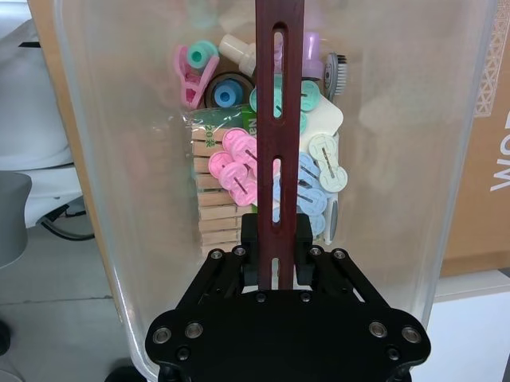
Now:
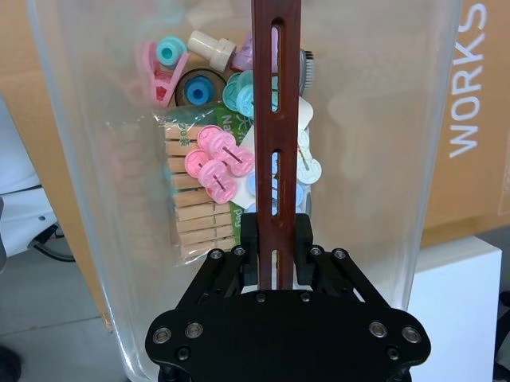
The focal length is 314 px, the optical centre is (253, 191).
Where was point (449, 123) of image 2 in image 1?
[497, 157]
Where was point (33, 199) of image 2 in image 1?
[58, 179]
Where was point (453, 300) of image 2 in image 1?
[470, 332]
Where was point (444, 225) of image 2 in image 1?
[471, 257]
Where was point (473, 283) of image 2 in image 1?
[493, 318]
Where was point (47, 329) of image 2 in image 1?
[41, 305]
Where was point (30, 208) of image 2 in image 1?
[50, 187]
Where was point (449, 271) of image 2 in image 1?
[472, 304]
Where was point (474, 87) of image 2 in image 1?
out of view
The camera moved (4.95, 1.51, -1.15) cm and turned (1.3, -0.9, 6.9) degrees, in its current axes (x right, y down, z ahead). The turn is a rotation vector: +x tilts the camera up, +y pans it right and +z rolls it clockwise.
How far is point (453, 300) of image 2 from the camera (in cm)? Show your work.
Match in image 1: (470, 332)
Lens distortion: small
Corrected for the turn = (470, 332) rotated by (-1.3, 0.9, -6.9) degrees = (496, 314)
Parallax in x = 496 - 453 = 43 px
Pixels from centre = 496 - 253 = 243 px
Depth = (focal length × move right - pixels from centre × move ahead) / parallax = (314 × 4.95 - 243 × (-1.15)) / 43 = (1554.3 - (-279.45)) / 43 = 1833.75 / 43 = 42.6 cm
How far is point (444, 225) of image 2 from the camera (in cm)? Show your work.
Match in image 1: (471, 257)
Lens distortion: small
Corrected for the turn = (471, 257) rotated by (-1.3, 0.9, -6.9) degrees = (486, 238)
Parallax in x = 486 - 444 = 42 px
Pixels from centre = 486 - 253 = 233 px
Depth = (focal length × move right - pixels from centre × move ahead) / parallax = (314 × 4.95 - 233 × (-1.15)) / 42 = (1554.3 - (-267.95)) / 42 = 1822.25 / 42 = 43.4 cm
